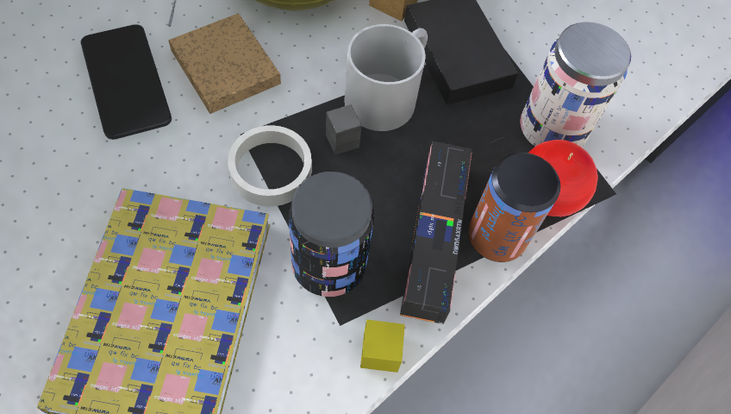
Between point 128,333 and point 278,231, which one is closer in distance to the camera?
point 128,333

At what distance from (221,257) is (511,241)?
0.963 feet

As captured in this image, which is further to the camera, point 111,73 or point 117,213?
point 111,73

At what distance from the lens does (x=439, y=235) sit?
2.333ft

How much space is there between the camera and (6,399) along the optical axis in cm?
64.6

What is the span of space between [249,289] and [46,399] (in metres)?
0.207

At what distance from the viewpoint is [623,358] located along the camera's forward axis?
66.47 inches

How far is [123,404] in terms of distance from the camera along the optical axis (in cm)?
62.8

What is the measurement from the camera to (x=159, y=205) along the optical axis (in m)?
0.726

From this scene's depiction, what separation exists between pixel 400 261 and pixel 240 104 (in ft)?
0.893

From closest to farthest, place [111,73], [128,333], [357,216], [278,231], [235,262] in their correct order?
[357,216], [128,333], [235,262], [278,231], [111,73]

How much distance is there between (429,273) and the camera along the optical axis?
27.17 inches

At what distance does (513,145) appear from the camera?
2.702ft

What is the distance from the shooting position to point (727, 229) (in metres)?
1.883

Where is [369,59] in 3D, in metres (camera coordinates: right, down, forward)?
(0.005, -0.175, 0.829)

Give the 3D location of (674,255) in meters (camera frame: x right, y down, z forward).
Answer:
(0.816, 0.129, 1.834)

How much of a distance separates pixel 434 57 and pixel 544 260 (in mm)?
1080

